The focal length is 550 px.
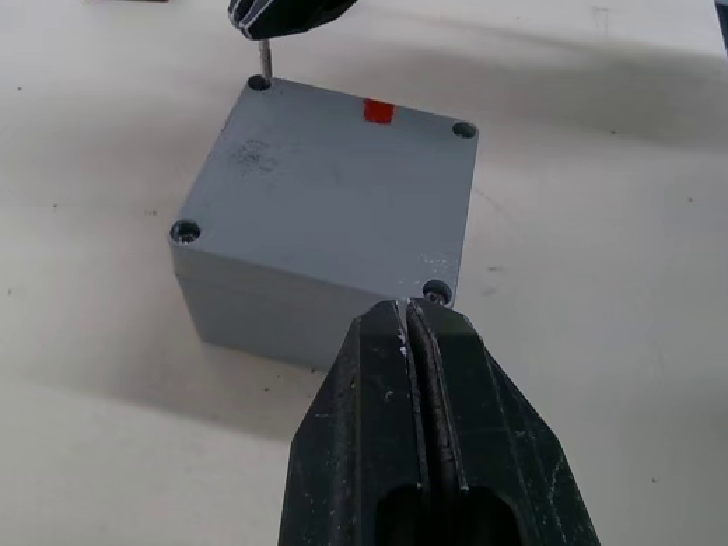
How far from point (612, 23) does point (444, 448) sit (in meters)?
0.336

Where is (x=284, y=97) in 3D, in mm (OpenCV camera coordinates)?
(-24, -53, 166)

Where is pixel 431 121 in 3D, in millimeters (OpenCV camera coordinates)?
(21, -47, 170)

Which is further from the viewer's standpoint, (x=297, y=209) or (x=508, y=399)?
(x=297, y=209)

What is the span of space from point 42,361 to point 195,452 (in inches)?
2.25

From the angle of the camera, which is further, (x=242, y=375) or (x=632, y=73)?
(x=632, y=73)

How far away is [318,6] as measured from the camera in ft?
0.497

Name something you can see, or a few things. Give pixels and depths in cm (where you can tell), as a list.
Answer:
- grey box (261, 314): 15.2 cm
- grey lid (324, 191): 14.8 cm
- small metal screw (263, 60)

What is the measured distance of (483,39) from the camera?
292 millimetres

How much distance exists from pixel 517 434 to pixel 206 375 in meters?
0.128

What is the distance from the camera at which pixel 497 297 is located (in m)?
0.203

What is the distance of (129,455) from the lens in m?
0.157

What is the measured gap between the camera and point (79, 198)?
202 millimetres

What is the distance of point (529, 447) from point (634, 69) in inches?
11.72

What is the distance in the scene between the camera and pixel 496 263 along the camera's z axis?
0.691ft

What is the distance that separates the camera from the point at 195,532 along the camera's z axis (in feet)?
0.487

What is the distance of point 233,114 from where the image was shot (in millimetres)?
159

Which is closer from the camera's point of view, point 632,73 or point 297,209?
point 297,209
